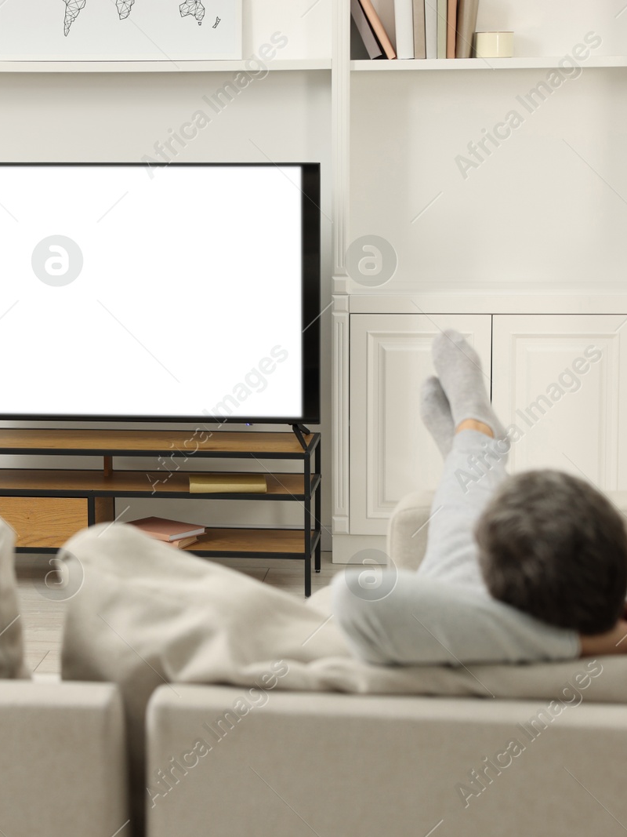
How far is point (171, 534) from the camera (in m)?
3.404
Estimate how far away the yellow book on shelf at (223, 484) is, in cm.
339.6
